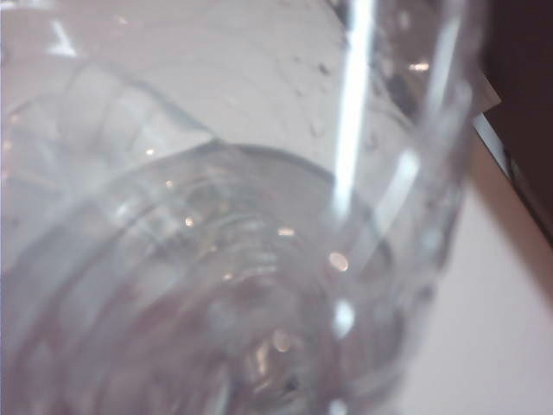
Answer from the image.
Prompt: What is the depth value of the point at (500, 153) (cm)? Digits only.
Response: 50.7

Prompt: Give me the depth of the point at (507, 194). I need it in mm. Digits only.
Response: 485

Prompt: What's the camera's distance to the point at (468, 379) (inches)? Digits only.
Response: 11.7

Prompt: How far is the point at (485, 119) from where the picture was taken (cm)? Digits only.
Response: 49.2

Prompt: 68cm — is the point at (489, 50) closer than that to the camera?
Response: yep

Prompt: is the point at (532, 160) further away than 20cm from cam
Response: yep

